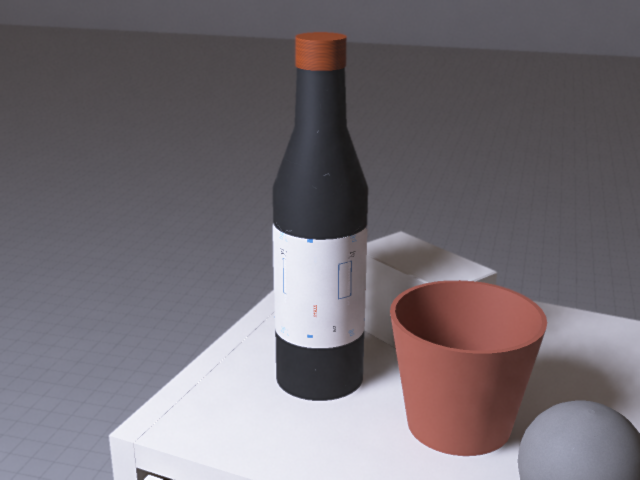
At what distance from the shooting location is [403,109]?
8.097 ft

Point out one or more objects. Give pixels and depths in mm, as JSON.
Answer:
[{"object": "cup", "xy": [464, 382], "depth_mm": 469}]

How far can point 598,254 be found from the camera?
1506 millimetres

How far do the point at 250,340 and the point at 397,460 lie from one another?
0.561 ft

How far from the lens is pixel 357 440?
0.514 m

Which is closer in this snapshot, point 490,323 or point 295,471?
point 295,471

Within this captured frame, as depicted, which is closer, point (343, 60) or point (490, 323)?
point (343, 60)

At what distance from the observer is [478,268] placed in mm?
592

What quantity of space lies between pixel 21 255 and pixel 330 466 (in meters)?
1.141

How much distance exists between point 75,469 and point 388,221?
0.863m

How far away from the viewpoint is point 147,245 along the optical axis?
1.536 metres

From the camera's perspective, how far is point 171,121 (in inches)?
91.88

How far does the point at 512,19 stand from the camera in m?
3.308

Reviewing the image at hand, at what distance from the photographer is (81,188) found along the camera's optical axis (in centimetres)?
182.0

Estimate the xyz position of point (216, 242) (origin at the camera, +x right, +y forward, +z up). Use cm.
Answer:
(-19.1, 155.0, -0.5)

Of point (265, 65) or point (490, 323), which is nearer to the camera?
point (490, 323)

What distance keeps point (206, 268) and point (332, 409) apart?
92.6 centimetres

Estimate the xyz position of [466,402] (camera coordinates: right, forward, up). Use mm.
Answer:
(83, 477, -92)
